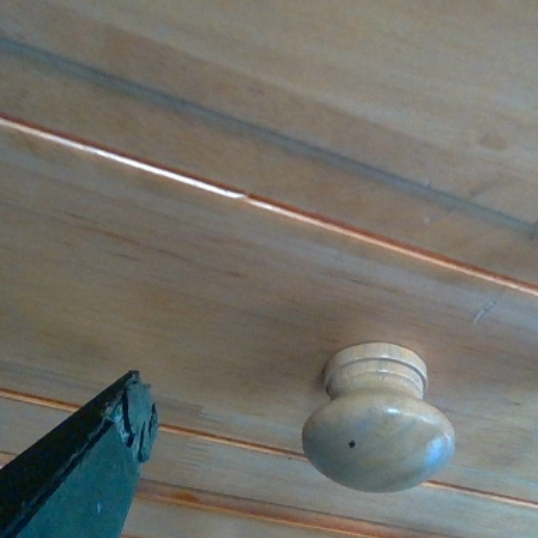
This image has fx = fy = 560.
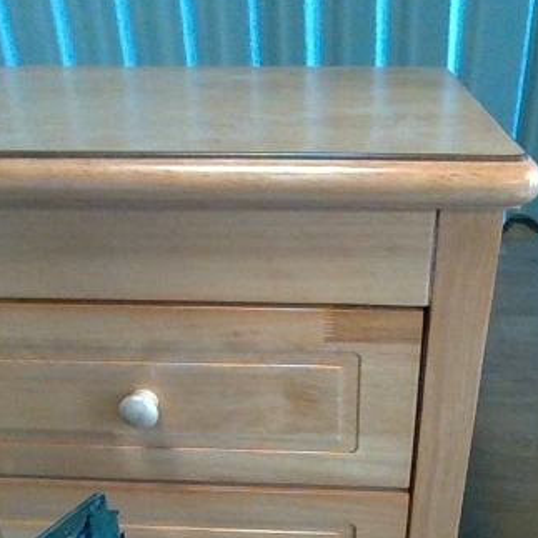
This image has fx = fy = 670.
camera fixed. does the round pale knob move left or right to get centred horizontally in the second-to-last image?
left
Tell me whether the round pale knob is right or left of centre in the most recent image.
left
